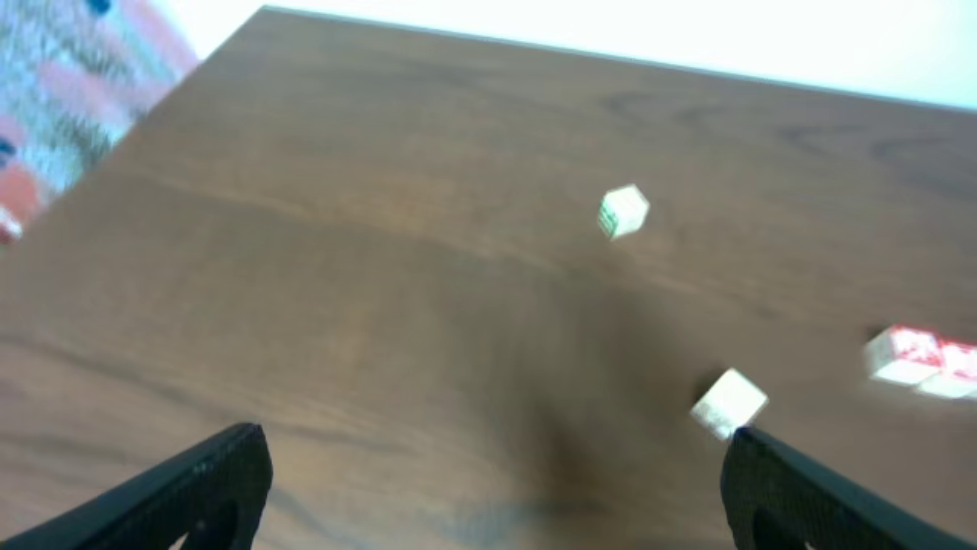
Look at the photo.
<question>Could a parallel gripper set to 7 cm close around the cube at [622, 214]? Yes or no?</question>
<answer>Yes.</answer>
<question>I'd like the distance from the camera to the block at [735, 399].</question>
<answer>33.7 cm.</answer>
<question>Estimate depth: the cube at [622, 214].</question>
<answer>44.0 cm.</answer>
